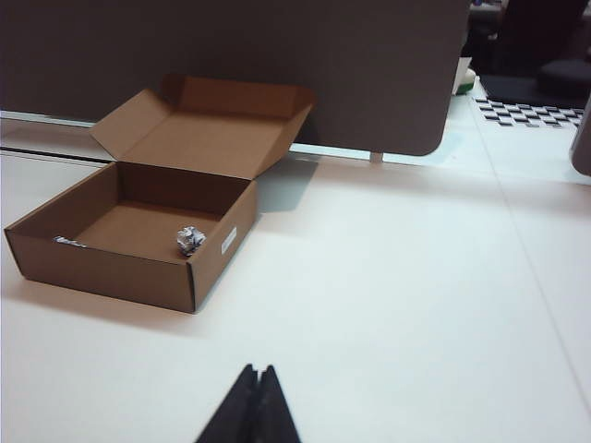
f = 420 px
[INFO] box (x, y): 121,268
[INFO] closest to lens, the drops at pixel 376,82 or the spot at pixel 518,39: no drops in this image
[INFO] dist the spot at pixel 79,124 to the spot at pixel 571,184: 0.92m
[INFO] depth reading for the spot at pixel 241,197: 0.50m
